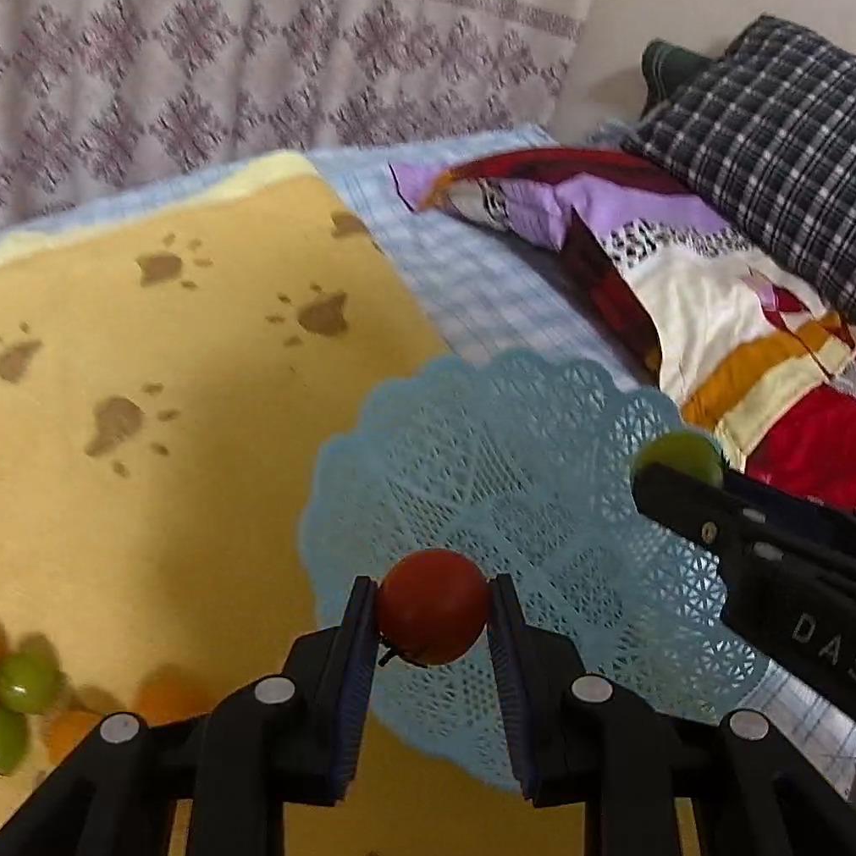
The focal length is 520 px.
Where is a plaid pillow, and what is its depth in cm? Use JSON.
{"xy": [836, 168], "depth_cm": 37.1}
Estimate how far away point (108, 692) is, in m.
0.175
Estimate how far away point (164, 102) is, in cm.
56.3
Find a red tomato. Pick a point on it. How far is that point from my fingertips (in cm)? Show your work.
Where the fingertips would meet: at (432, 594), depth ≈ 13.1 cm
Red tomato: at (431, 596), depth ≈ 10.8 cm
Forward = object depth − fingertip depth = 10.8 − 13.1 = -2.3 cm
Right of the fingertips ≈ 0.0 cm
Down from the fingertips ≈ -0.5 cm
Straight-line distance = √(forward² + right² + down²) = √((-2.3)² + 0.0² + (-0.5)²) = 2.4 cm
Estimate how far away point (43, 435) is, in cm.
23.9
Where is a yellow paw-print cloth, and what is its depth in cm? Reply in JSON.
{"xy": [88, 424], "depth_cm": 25.1}
